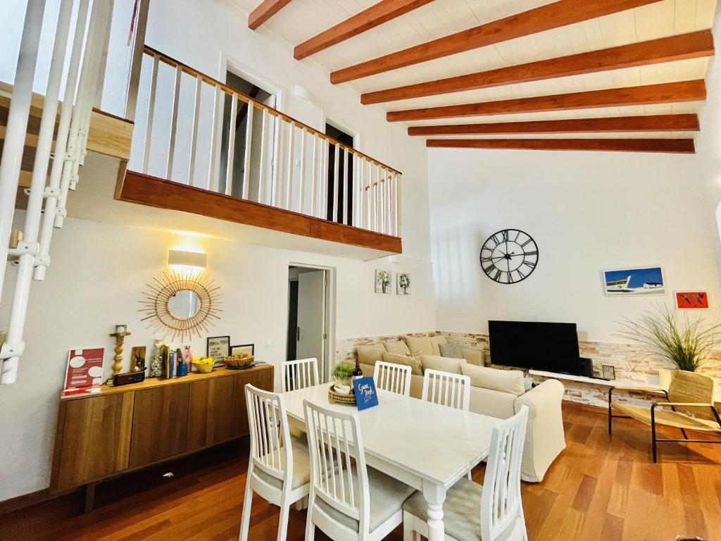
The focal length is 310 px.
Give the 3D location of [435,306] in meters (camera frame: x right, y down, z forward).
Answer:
(1.63, 0.78, 6.81)

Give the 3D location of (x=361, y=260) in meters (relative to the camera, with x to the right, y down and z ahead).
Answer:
(0.02, -0.16, 5.38)

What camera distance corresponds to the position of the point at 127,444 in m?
2.58

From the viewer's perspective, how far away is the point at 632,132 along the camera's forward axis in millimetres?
4195

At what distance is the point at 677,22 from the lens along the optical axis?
2.61 metres

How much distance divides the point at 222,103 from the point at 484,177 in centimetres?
493

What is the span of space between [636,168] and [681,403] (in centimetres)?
325

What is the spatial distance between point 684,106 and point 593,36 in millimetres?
1492

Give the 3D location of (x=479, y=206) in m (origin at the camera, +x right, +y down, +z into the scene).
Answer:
(2.40, -1.28, 6.28)

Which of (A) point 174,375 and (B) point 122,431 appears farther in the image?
(A) point 174,375

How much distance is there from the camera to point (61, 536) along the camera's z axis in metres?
2.17

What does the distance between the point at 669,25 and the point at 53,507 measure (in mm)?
6427

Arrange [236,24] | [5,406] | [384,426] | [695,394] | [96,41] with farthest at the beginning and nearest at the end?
[236,24]
[695,394]
[5,406]
[384,426]
[96,41]

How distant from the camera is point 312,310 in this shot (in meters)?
5.23

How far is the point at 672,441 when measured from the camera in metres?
3.12

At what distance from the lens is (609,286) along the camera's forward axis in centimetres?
473

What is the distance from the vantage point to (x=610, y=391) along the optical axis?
3.76m

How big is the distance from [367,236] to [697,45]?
349cm

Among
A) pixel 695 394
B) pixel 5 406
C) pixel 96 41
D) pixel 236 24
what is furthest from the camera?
pixel 236 24

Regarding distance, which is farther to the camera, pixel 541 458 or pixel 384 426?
pixel 541 458

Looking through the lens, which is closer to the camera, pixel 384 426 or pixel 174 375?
pixel 384 426

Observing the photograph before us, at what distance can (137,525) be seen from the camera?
2270 millimetres

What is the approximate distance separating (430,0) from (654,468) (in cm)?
504
